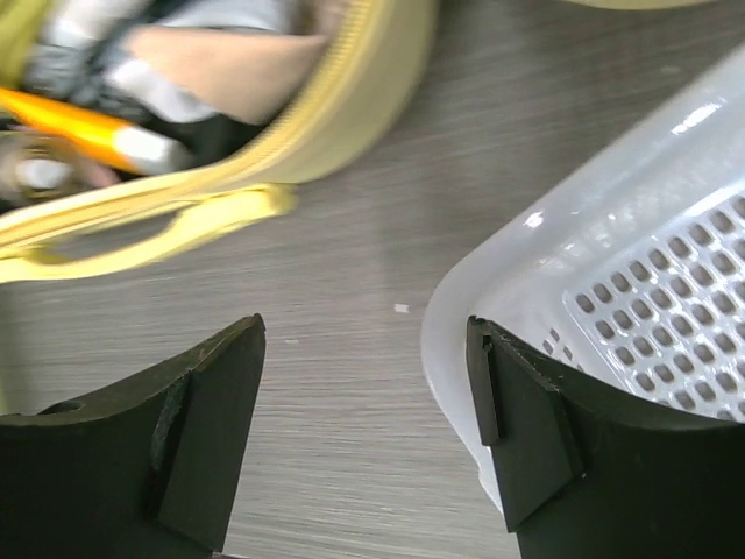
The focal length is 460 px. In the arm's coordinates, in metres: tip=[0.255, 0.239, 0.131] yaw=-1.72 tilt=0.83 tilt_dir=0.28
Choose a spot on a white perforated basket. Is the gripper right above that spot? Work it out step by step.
White perforated basket: pixel (652, 292)
Where the gripper would land: (456, 285)
Error right in the image ≈ 0.095 m
Error up in the image ≈ 0.003 m
Image right, in the arm's axes = (cos(yaw), sin(yaw)) = (cos(-1.72), sin(-1.72)) = (-0.149, -0.989)
Image up, in the arm's axes = (-sin(yaw), cos(yaw)) = (0.989, -0.149)
Move = error right · image right + error up · image up = 0.095 · (-0.149, -0.989) + 0.003 · (0.989, -0.149) = (-0.011, -0.094) m
New position = tip + move = (0.255, 0.239) + (-0.011, -0.094) = (0.244, 0.145) m
Length of the move = √((-0.011)² + (-0.094)²) = 0.095 m
Lined up (within 0.02 m)? 0.095 ≥ 0.02, so no
